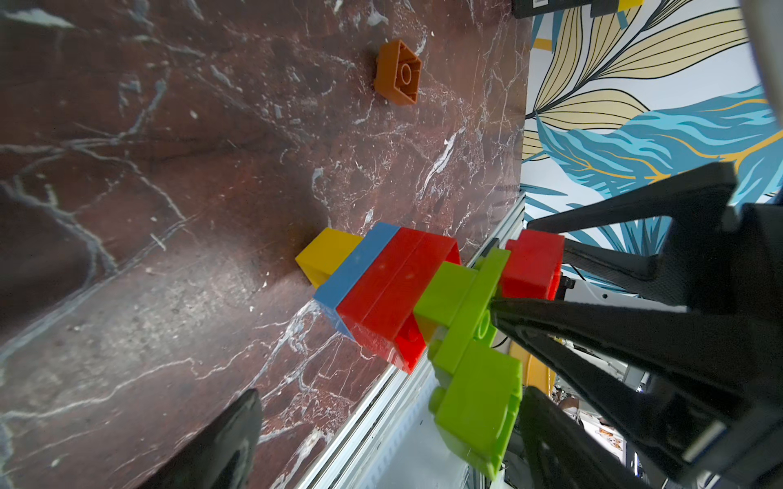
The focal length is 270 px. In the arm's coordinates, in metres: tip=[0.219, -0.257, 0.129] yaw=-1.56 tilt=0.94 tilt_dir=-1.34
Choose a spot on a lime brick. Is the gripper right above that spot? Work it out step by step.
Lime brick: pixel (478, 406)
Going straight down, the gripper lands at: (234, 301)
Offset right in the picture: about 0.016 m
Offset up in the picture: about -0.001 m
Picture right, in the arm's axes = (cos(yaw), sin(yaw)) = (cos(-1.56), sin(-1.56)) = (0.011, -1.000)
Picture up, in the arm's axes = (-sin(yaw), cos(yaw)) = (1.000, 0.011)
Move = offset right * picture right + offset up * picture up = 0.016 * (0.011, -1.000) + (-0.001) * (1.000, 0.011) = (-0.001, -0.016) m
Goal = tip + move = (0.219, -0.257) + (-0.001, -0.016) = (0.218, -0.273) m
Length of the move = sqrt((-0.001)^2 + (-0.016)^2) = 0.016 m
Lined up (within 0.02 m)? 0.016 < 0.02, so yes
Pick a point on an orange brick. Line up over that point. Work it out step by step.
Orange brick: pixel (398, 71)
Going straight down, the gripper lands at: (234, 301)
Offset right in the picture: about 0.130 m
Offset up in the picture: about 0.134 m
Picture right, in the arm's axes = (cos(yaw), sin(yaw)) = (cos(-1.56), sin(-1.56)) = (0.011, -1.000)
Picture up, in the arm's axes = (-sin(yaw), cos(yaw)) = (1.000, 0.011)
Move = offset right * picture right + offset up * picture up = 0.130 * (0.011, -1.000) + 0.134 * (1.000, 0.011) = (0.135, -0.129) m
Goal = tip + move = (0.219, -0.257) + (0.135, -0.129) = (0.354, -0.386) m
Length of the move = sqrt(0.135^2 + (-0.129)^2) = 0.187 m
Lined up before the move (within 0.02 m)? 0.187 >= 0.02, so no
